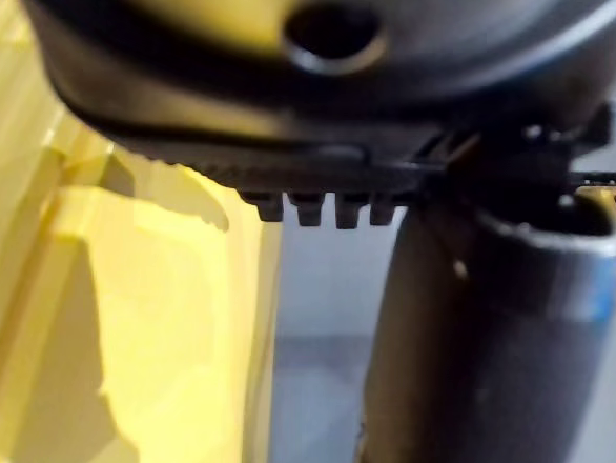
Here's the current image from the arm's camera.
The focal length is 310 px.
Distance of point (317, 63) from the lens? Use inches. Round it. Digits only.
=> 2
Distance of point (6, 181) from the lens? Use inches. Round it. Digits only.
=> 3
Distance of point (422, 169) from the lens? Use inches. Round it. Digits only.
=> 2
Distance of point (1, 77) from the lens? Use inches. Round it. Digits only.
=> 4
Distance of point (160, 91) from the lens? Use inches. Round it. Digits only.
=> 2
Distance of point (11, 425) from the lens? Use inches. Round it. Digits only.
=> 3
